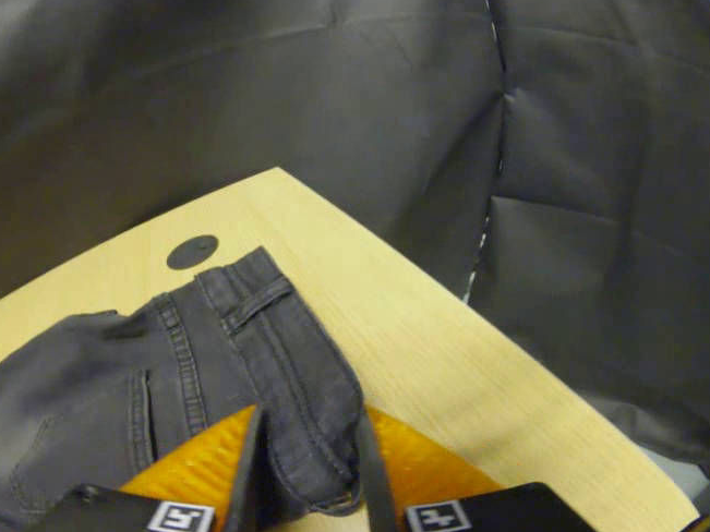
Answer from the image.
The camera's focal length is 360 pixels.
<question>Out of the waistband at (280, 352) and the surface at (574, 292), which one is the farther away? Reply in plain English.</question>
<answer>I think the surface at (574, 292).</answer>
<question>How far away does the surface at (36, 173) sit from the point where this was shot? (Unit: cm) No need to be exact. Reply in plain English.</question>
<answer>Somewhere near 27 cm.</answer>
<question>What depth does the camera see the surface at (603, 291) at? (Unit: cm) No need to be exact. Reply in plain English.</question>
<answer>Approximately 57 cm.</answer>
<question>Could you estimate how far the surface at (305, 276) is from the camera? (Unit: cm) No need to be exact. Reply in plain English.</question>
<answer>Its depth is about 25 cm.</answer>
